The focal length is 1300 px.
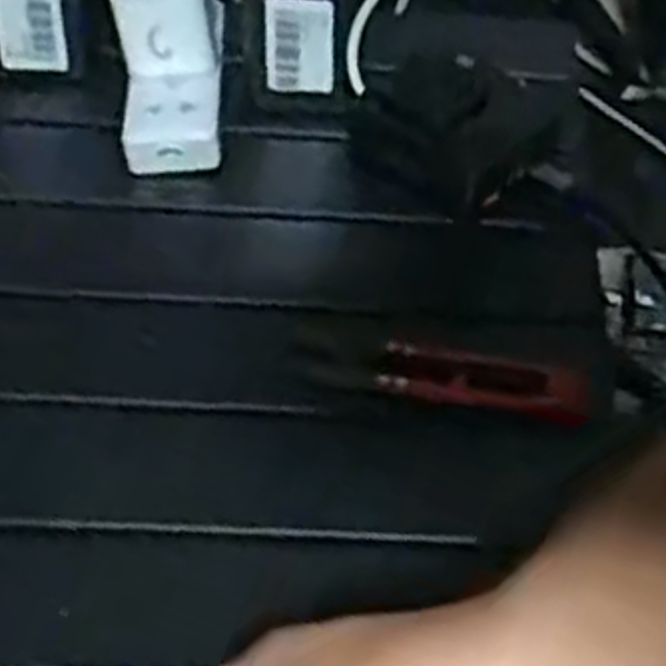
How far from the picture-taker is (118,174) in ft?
1.990

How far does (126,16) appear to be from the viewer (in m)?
0.606

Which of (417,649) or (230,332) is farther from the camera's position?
(230,332)

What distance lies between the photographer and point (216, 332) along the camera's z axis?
557mm

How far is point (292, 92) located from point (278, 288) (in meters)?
0.095

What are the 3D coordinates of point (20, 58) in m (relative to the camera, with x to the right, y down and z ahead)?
(-0.151, -0.134, 0.650)

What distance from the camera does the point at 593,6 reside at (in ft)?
4.642

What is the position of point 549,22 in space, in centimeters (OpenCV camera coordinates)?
(23.6, -34.0, 140.4)

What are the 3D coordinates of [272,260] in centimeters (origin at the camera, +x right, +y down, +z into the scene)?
(-2.9, -3.5, 62.6)

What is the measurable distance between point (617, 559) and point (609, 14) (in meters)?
1.205

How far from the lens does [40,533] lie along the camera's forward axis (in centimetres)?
47.8

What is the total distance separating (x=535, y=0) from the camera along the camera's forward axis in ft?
4.827

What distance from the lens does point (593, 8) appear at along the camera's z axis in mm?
1415

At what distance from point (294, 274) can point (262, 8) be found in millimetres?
126

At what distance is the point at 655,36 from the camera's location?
144.0cm

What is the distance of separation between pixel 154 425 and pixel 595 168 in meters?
0.799

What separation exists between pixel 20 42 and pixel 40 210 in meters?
0.089

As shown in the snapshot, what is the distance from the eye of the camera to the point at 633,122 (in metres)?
1.265

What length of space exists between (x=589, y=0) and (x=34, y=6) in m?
0.918
